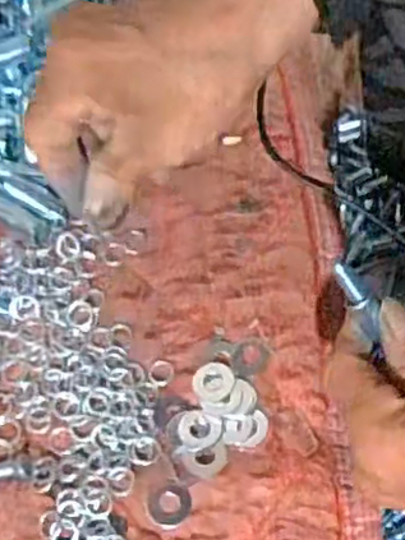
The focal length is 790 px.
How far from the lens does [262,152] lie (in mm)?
455

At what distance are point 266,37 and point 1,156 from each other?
169mm

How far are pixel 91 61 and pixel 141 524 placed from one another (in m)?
0.207

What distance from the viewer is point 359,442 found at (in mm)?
316

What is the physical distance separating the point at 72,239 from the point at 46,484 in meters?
0.133

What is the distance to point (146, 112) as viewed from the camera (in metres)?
0.379

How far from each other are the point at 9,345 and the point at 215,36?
18.2 cm

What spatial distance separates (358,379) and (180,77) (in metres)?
0.150

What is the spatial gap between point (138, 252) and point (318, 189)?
4.14 inches

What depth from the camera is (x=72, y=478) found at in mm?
381

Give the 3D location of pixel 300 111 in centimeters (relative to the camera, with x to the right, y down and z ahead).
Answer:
(5.7, -8.8, 47.4)

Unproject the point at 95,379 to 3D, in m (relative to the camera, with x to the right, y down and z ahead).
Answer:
(-0.054, 0.056, 0.404)

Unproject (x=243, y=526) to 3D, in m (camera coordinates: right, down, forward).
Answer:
(0.019, 0.122, 0.363)

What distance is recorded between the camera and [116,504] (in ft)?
1.214

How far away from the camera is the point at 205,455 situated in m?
0.383

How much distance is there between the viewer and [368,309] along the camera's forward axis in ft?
1.168

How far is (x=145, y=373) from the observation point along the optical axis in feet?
1.330

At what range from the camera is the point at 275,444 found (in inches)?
15.18
